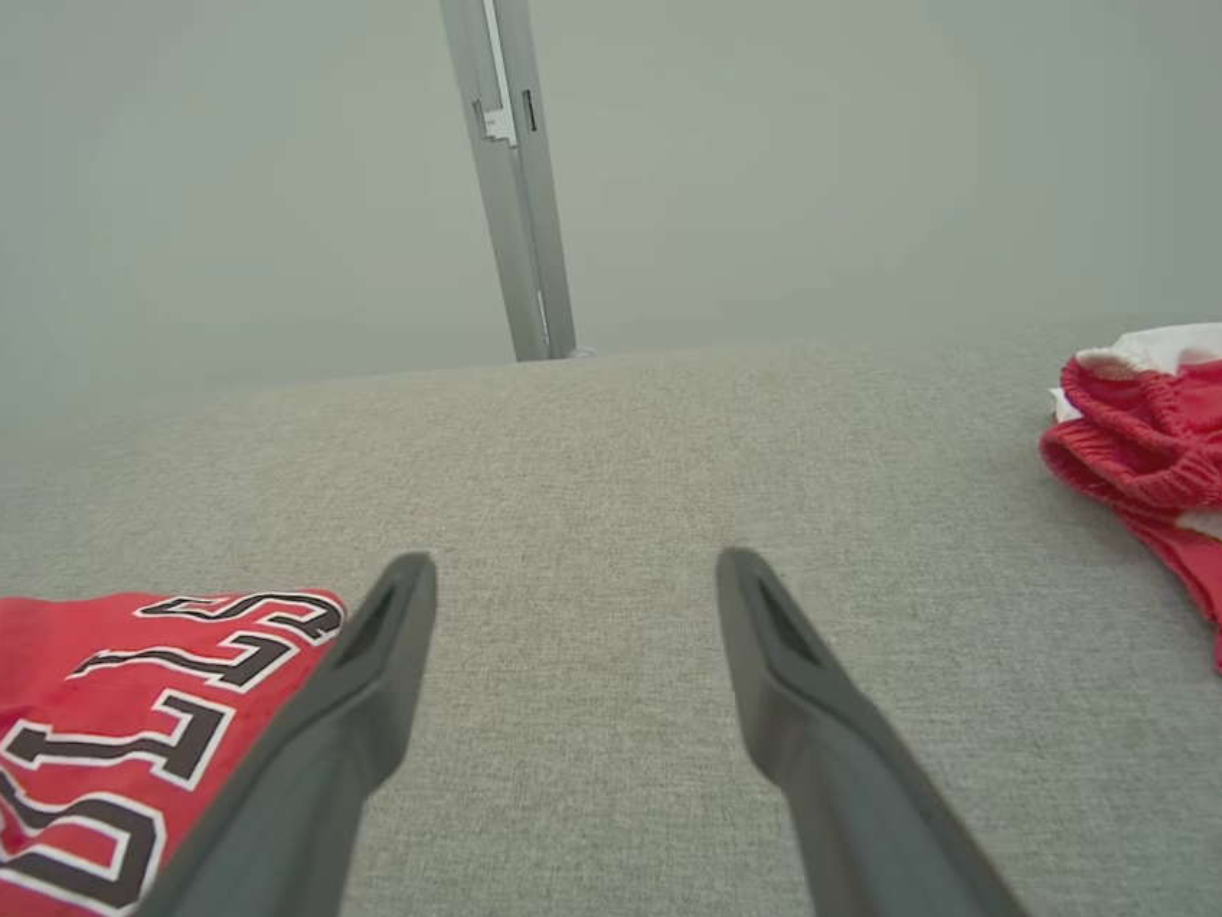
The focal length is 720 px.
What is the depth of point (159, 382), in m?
0.91
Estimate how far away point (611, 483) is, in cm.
32.0
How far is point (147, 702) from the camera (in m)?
0.20
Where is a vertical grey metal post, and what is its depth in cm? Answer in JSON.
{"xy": [522, 232], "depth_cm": 75.2}
